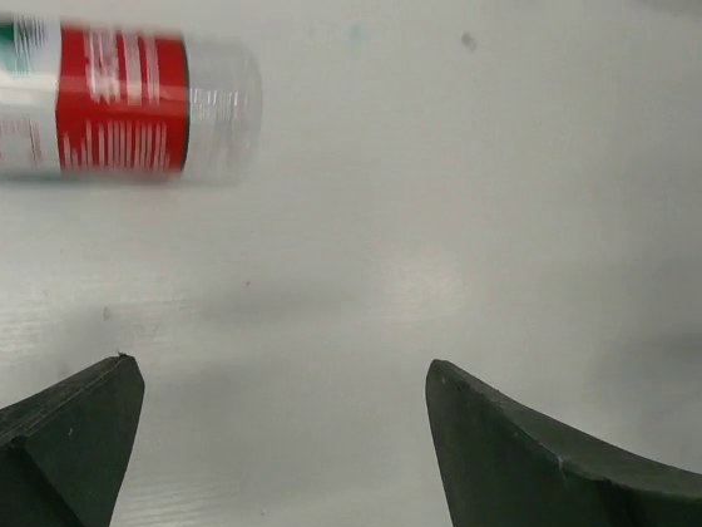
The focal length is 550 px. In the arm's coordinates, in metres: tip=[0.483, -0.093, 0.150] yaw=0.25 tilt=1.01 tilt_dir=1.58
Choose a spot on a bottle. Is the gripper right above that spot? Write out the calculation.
Bottle: at (82, 119)
Going straight down, the gripper lands at: (195, 357)
Error right in the image ≈ -0.057 m
Error up in the image ≈ 0.100 m
Image right, in the arm's axes = (cos(yaw), sin(yaw)) = (cos(0.25), sin(0.25)) = (0.969, 0.247)
Image up, in the arm's axes = (-sin(yaw), cos(yaw)) = (-0.247, 0.969)
Move = error right × image right + error up × image up = -0.057 × (0.969, 0.247) + 0.100 × (-0.247, 0.969) = (-0.080, 0.083) m
Target = tip + move = (0.483, -0.093) + (-0.080, 0.083) = (0.403, -0.010) m
Distance to move = √((-0.080)² + 0.083²) = 0.115 m
Lined up (within 0.02 m)? 0.115 ≥ 0.02, so no
